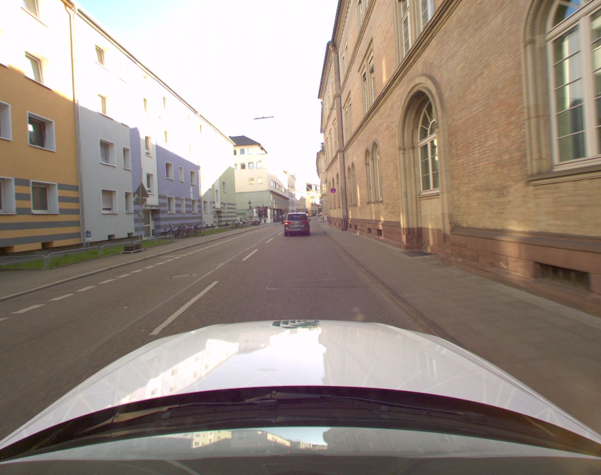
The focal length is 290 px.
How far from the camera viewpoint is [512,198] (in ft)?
16.2

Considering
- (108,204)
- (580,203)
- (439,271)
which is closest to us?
(580,203)

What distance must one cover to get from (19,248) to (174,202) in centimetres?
1310

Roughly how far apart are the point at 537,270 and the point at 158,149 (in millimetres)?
22892

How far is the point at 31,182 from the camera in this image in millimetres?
11311

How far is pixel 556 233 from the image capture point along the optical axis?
4214 mm

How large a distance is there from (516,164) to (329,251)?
7.24 m

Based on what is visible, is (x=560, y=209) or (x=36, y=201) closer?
(x=560, y=209)

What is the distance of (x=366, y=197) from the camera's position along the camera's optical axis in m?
15.2

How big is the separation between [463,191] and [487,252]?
57.4 inches

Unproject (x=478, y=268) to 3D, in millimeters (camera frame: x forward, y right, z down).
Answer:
(5905, 3523, 593)

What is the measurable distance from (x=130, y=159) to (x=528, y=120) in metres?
19.8

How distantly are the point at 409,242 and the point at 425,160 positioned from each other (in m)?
2.75

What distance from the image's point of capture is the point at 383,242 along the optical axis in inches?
483

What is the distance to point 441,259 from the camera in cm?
737

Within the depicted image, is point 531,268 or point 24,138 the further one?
point 24,138

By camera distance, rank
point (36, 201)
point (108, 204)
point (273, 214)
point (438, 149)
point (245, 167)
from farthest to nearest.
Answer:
1. point (273, 214)
2. point (245, 167)
3. point (108, 204)
4. point (36, 201)
5. point (438, 149)

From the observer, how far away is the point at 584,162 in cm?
384

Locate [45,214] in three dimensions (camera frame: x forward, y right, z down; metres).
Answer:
(11.79, -10.80, -0.98)

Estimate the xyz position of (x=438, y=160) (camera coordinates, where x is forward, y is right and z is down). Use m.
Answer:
(7.13, 3.44, -1.90)

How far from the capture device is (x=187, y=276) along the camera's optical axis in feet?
24.1

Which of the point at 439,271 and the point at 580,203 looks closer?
the point at 580,203

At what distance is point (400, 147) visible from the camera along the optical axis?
31.5 ft
